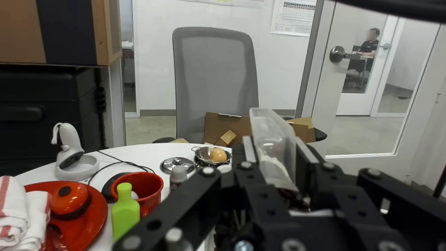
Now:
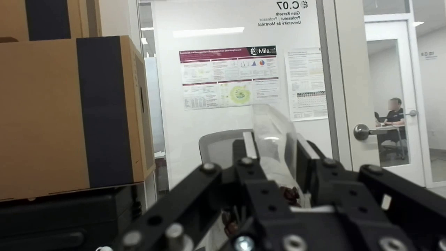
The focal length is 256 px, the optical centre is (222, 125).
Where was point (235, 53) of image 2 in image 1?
out of view
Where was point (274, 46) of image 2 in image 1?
out of view
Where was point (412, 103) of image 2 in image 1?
[389, 36]
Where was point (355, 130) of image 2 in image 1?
[332, 51]
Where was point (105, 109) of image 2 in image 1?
out of view
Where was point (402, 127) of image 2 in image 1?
[371, 59]
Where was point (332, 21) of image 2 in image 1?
out of view
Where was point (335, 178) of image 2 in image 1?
on the gripper
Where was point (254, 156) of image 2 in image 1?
moved
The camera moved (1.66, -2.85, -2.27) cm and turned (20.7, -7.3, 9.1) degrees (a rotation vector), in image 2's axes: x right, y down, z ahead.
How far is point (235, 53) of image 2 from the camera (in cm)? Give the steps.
Match in image 1: out of view, so can't triangulate
Depth ≈ 271.0 cm
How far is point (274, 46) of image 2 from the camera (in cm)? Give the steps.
Match in image 1: out of view, so can't triangulate
Depth ≈ 272.4 cm
